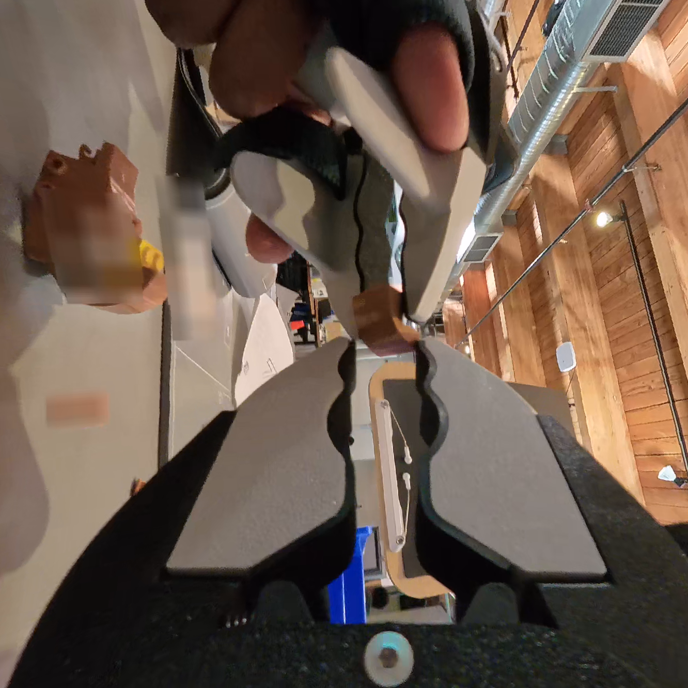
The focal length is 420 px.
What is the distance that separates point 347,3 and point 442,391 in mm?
110

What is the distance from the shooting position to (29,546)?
0.396 ft

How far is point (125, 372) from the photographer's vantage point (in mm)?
185

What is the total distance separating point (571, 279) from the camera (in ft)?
12.349

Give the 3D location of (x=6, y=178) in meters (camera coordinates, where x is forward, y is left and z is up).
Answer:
(0.129, 0.091, 0.045)

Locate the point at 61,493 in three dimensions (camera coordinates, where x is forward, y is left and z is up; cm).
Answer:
(13.6, 8.6, -4.7)

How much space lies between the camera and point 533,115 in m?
3.262

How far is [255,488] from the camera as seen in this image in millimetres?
76

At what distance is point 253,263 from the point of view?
331mm

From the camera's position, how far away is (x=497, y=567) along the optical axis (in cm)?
6.0

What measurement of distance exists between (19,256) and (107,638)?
115mm

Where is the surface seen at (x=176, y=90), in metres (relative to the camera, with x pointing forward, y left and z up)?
(0.287, 0.102, 0.157)

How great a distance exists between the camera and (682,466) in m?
2.778

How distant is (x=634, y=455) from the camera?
3.282 meters

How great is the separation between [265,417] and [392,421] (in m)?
0.547
